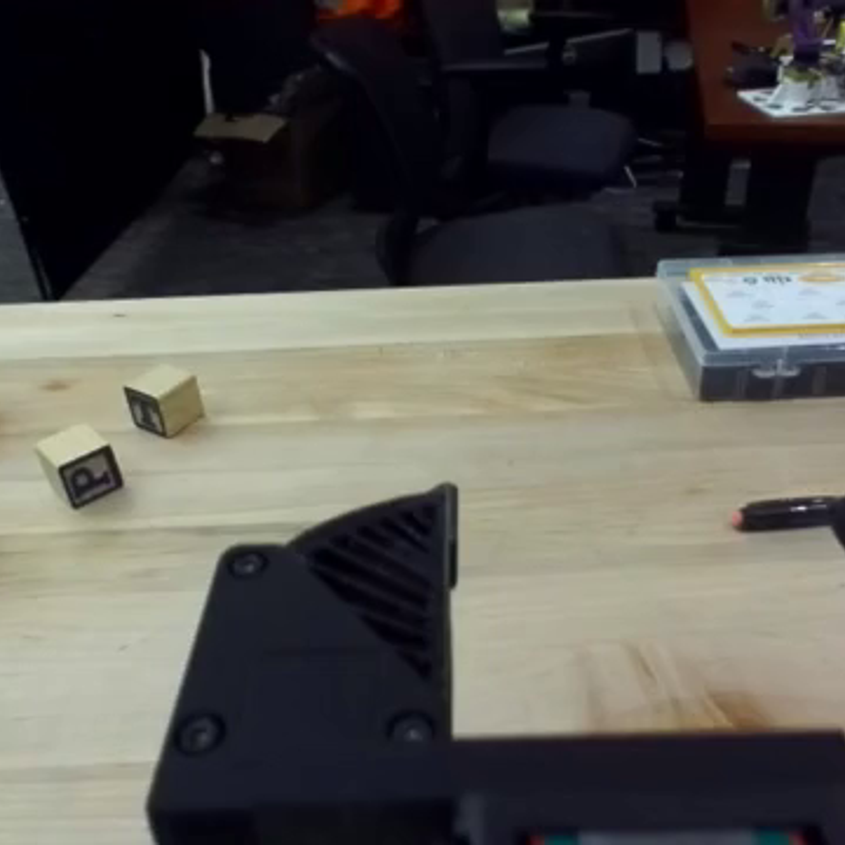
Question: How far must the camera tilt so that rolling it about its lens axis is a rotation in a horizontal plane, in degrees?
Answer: Roughly 53°

